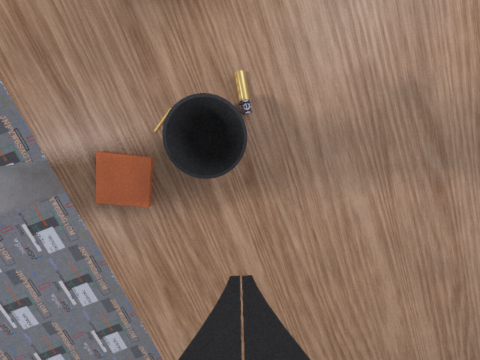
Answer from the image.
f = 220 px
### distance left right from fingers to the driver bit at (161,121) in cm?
10 centimetres to the left

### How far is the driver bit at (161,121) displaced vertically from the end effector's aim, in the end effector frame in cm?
8 centimetres up

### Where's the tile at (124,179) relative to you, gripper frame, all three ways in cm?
15 centimetres to the left, then 1 centimetre up, then 19 centimetres forward

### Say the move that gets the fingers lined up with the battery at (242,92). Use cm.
0 centimetres to the right, then 11 centimetres up

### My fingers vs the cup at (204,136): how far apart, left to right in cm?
4 centimetres to the left

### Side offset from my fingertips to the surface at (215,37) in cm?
3 centimetres to the left

